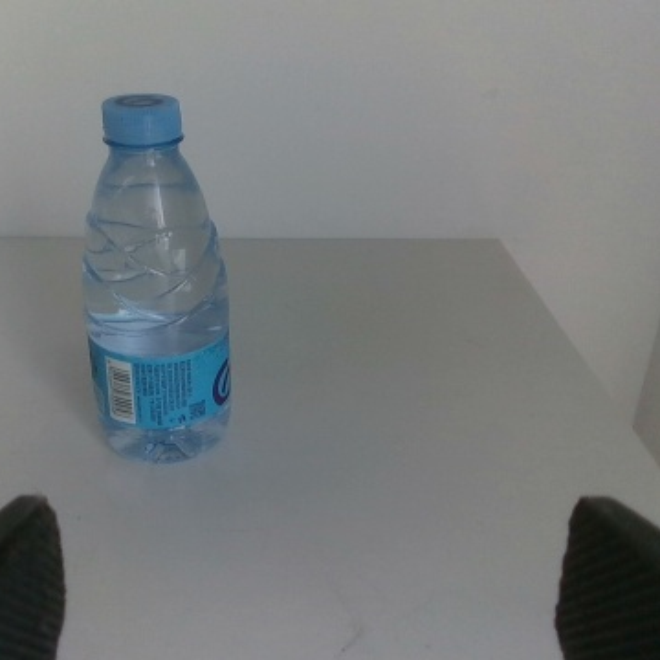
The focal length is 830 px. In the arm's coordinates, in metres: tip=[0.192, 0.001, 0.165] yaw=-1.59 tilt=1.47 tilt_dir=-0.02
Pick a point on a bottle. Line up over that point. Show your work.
Bottle: at (153, 264)
Spot straight below the gripper: below the picture
Offset right in the picture ≈ -0.057 m
Offset up in the picture ≈ 0.235 m
Picture right, in the arm's axes = (cos(yaw), sin(yaw)) = (cos(-1.59), sin(-1.59)) = (-0.019, -1.000)
Picture up, in the arm's axes = (-sin(yaw), cos(yaw)) = (1.000, -0.019)
Move = offset right * picture right + offset up * picture up = -0.057 * (-0.019, -1.000) + 0.235 * (1.000, -0.019) = (0.236, 0.053) m
Goal = tip + move = (0.192, 0.001) + (0.236, 0.053) = (0.428, 0.054) m
Distance to move = sqrt(0.236^2 + 0.053^2) = 0.242 m
Lined up to begin with (within 0.02 m)? 0.242 >= 0.02, so no
